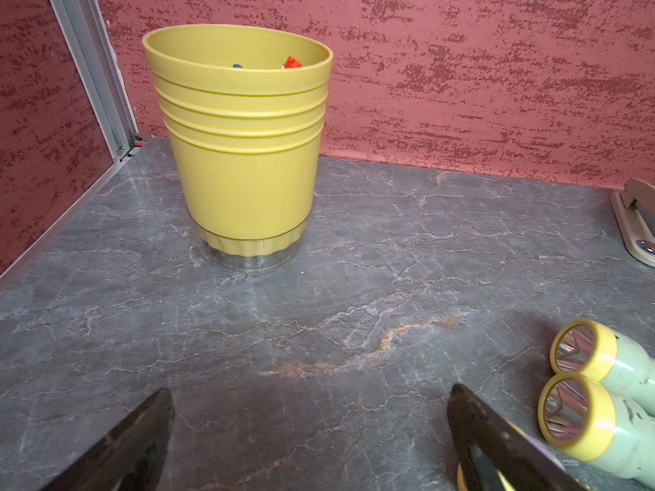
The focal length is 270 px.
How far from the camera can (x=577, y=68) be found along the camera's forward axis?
374 mm

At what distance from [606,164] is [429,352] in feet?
1.591

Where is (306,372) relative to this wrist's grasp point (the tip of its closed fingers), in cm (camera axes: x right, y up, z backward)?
(-0.9, -3.4, -9.9)

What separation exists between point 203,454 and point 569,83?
0.551 metres

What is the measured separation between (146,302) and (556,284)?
0.380 m

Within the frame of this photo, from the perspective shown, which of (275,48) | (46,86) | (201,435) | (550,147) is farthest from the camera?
(550,147)

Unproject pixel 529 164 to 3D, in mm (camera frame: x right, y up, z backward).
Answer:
(324, 122, -466)

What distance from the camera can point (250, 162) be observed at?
16.6cm

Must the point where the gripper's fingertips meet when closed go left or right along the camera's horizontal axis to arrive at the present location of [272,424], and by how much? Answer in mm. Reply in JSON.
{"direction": "left", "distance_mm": 28}

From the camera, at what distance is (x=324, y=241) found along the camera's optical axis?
0.287m

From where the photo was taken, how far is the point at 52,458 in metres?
0.141

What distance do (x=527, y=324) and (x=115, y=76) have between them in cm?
54.9

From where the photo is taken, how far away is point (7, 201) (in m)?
0.258

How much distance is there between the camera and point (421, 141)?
43.6 centimetres

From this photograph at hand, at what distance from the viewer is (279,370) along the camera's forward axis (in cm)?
19.3

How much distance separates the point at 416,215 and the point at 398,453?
0.237m

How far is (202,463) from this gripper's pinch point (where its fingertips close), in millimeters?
107

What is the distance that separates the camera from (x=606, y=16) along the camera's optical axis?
1.112 ft

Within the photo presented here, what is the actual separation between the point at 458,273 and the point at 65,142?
1.564ft

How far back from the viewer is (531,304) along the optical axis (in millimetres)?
270

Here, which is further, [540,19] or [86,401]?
[540,19]

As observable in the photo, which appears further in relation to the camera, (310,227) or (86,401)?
(310,227)

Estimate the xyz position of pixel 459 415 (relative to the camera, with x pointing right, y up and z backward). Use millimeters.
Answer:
(42, -51, -91)

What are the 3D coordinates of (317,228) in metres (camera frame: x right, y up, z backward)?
(-0.013, 0.017, -0.299)

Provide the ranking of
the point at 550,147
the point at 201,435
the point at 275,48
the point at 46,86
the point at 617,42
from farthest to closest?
the point at 550,147
the point at 617,42
the point at 46,86
the point at 275,48
the point at 201,435

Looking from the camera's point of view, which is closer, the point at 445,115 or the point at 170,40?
the point at 170,40

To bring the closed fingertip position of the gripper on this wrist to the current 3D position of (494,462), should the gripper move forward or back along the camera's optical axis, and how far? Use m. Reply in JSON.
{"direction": "back", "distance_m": 0.020}
